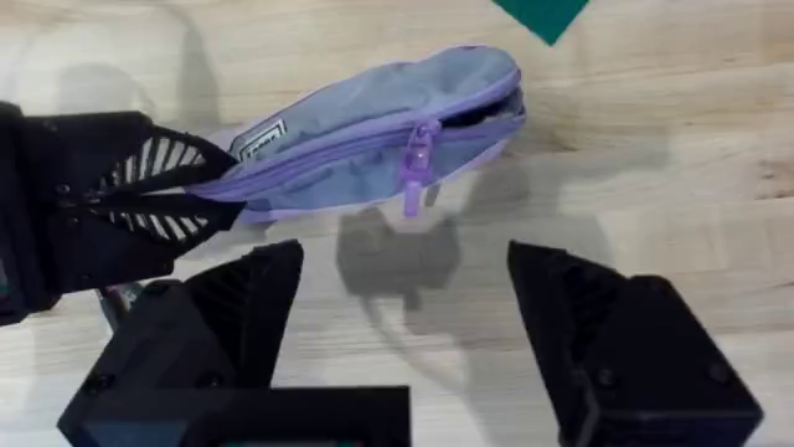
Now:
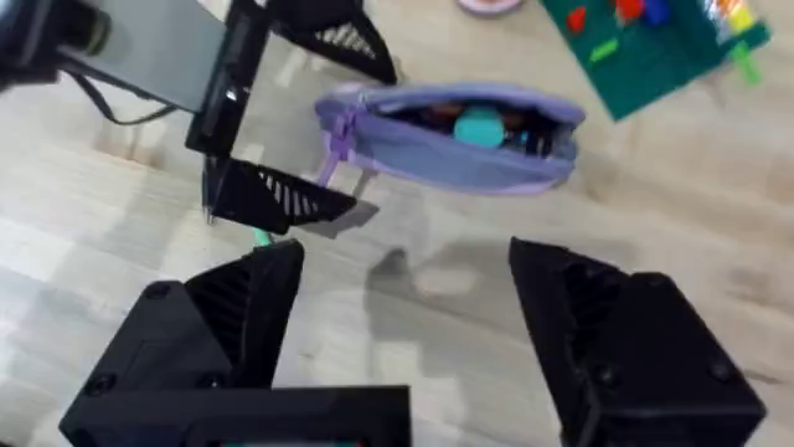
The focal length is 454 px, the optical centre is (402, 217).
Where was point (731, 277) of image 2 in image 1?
[757, 176]
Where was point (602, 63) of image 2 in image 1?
out of view
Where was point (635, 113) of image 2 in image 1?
[573, 25]
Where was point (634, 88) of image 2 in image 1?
out of view
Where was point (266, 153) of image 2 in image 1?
hidden
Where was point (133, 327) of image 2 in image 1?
on the gripper
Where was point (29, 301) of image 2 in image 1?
out of view
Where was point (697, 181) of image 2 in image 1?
[677, 77]
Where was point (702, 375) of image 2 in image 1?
on the gripper
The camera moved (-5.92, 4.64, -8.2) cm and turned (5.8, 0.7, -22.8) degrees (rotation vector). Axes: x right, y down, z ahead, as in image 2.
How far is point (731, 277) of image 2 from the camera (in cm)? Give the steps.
Same point in image 1: (757, 176)
Lens distortion: small
Corrected for the turn = (757, 176) rotated by (-5.8, -0.7, 22.8) degrees = (731, 361)
Shift in y = 361 − 277 = 84 px
Pixels from centre = 361 − 217 = 144 px
Depth = (focal length × move down − pixels from centre × move ahead) ÷ shift = (454 × 4.64 − 144 × (-8.2)) ÷ 84 = (2106.56 − (-1180.8)) ÷ 84 = 3287.36 ÷ 84 = 39.1 cm
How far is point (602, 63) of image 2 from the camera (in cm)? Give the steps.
Same point in image 1: out of view, so can't triangulate
Depth by eye ≈ 41.6 cm
